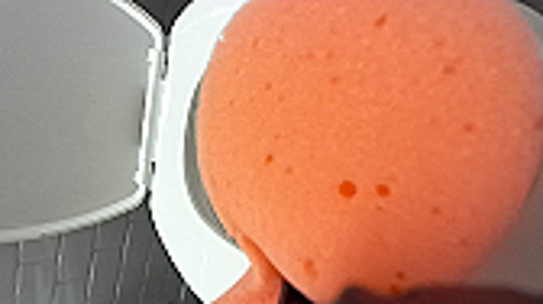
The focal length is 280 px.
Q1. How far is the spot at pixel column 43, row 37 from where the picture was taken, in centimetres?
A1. 36.9

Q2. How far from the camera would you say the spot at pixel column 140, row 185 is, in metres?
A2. 0.449

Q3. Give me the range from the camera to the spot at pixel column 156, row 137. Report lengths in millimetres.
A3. 433

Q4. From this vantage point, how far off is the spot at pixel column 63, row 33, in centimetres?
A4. 37.6

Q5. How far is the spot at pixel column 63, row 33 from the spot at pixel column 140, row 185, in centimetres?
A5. 23.6

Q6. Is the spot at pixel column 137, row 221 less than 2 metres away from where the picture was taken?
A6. yes

